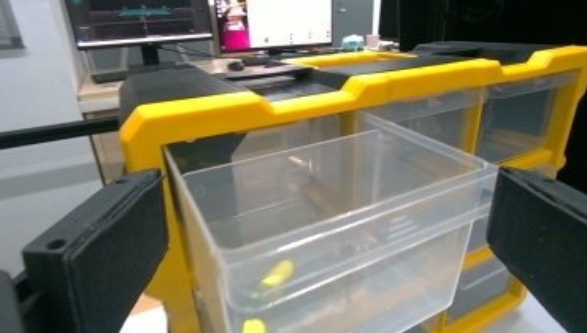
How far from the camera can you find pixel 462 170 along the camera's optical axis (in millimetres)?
154

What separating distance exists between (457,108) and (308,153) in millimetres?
136

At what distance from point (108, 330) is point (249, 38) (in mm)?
1832

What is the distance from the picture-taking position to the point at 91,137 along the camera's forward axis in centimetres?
127.7

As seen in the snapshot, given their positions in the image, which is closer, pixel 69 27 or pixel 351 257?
pixel 351 257

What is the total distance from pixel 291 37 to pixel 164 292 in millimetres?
1799

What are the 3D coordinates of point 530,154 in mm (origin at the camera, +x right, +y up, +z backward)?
(234, 12, -340)

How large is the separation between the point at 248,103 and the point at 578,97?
32.4cm

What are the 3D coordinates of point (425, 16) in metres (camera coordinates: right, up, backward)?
(0.546, 0.618, -1.407)

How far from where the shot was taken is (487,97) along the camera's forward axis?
0.264 m

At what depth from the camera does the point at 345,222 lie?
10.6 centimetres

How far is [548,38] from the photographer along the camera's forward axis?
1165 mm

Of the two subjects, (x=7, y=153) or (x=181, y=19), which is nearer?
(x=7, y=153)

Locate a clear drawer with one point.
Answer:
(333, 208)

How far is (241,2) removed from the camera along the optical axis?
1668mm

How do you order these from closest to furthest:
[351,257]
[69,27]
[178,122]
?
1. [351,257]
2. [178,122]
3. [69,27]

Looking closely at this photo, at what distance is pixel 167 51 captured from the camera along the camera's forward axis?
5.748ft

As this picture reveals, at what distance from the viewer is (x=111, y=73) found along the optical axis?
1483 mm
